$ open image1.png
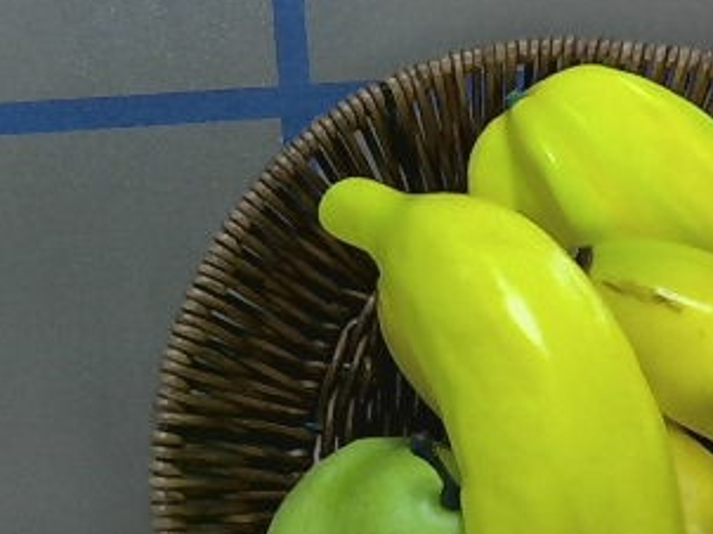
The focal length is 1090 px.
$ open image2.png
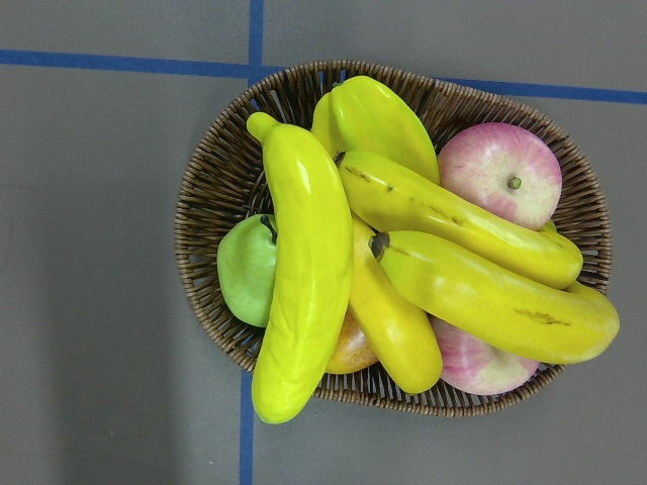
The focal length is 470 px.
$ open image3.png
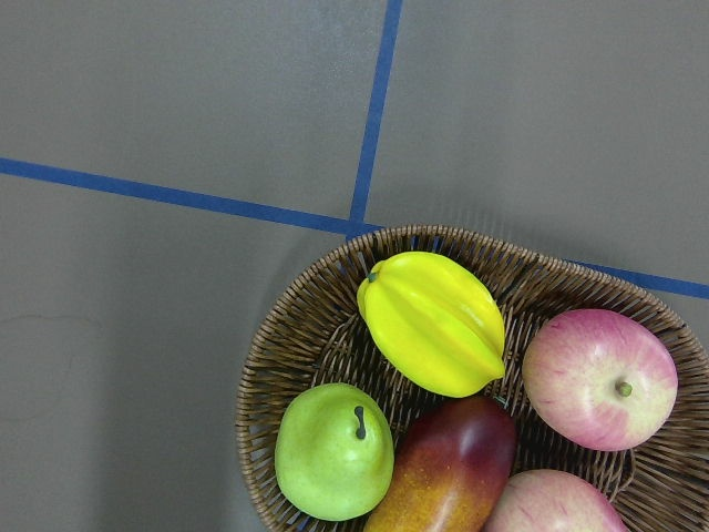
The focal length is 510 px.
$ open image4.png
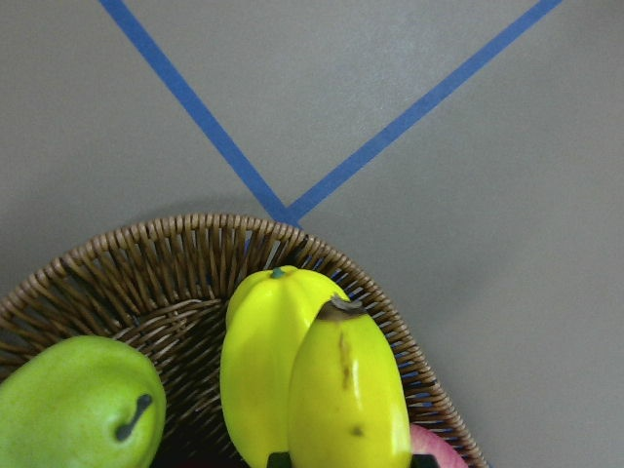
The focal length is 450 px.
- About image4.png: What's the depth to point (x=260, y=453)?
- 6.8in.
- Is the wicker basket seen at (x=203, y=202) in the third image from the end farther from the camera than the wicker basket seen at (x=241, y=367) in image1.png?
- Yes.
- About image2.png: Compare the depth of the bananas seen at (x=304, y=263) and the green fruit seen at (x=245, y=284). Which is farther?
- The green fruit.
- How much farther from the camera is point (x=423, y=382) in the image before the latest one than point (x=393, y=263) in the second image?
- 2.1in.
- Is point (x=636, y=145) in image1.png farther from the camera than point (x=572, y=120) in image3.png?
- No.
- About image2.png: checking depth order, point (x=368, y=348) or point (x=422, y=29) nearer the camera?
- Point (x=368, y=348).
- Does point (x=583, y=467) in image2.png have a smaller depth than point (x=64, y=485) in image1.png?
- No.
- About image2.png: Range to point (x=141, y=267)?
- 13.5in.
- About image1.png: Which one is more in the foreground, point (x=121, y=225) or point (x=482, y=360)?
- Point (x=482, y=360).
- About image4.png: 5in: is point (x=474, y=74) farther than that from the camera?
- Yes.
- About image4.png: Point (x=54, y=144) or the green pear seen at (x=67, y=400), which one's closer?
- The green pear seen at (x=67, y=400).
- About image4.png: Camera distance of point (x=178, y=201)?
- 9.7in.
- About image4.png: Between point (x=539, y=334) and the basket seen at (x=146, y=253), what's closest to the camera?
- The basket seen at (x=146, y=253).
